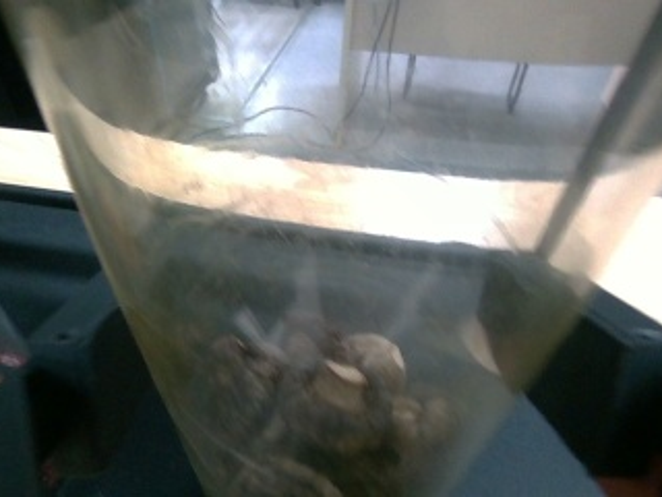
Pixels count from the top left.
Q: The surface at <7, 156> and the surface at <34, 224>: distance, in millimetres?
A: around 99 millimetres
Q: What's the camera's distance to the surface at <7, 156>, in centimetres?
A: around 27.0 centimetres
